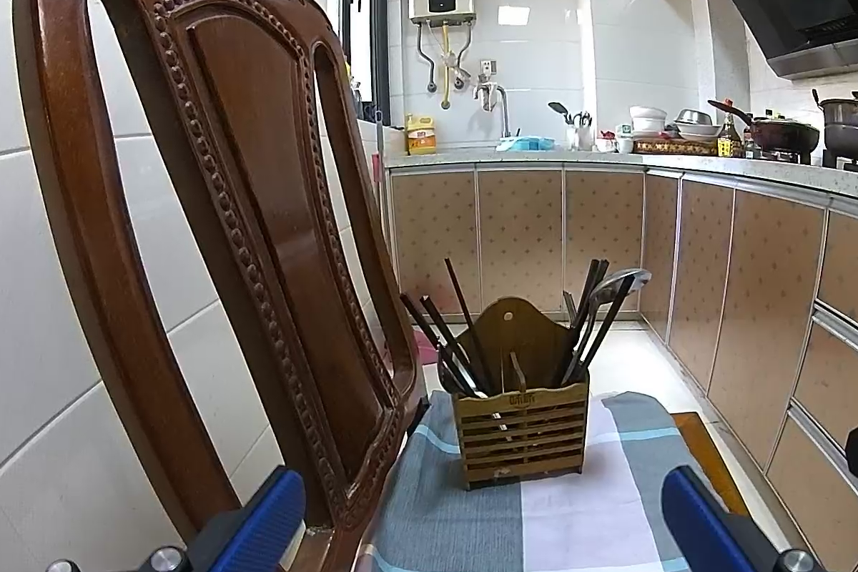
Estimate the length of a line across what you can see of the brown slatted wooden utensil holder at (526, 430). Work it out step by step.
Actual size ≈ 20.6 cm
Edges: (506, 297), (532, 475)
Size in the image = sqrt((532 - 506)^2 + (475 - 297)^2) = 180 px
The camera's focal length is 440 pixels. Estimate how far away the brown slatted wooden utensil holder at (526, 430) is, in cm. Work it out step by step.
Distance = focal length * actual size / size in the image = 440 * 20.6 / 180 = 50.4 cm
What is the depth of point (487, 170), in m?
1.821
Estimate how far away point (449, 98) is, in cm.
213.8
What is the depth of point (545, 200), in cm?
186.3
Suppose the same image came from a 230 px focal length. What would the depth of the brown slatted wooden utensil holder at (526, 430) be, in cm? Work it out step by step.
Distance = focal length * actual size / size in the image = 230 * 20.6 / 180 = 26.3 cm
